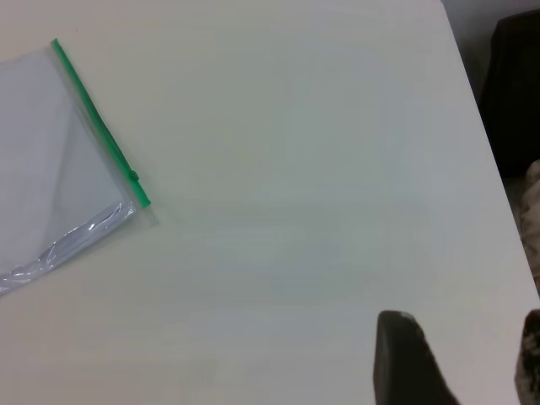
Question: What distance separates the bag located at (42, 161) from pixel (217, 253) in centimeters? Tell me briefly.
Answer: Approximately 23.2 cm.

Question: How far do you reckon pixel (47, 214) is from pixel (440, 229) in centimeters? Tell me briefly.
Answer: ~41.4 cm

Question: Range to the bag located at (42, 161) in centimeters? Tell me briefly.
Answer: Depth: 58.3 cm.

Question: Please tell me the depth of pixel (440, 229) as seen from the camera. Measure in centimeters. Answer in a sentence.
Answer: I'd say 54.1 cm.

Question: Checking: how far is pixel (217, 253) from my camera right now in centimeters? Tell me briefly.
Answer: Estimated at 52.6 cm.

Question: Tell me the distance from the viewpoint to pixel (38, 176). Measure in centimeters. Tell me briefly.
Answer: Estimated at 57.2 cm.

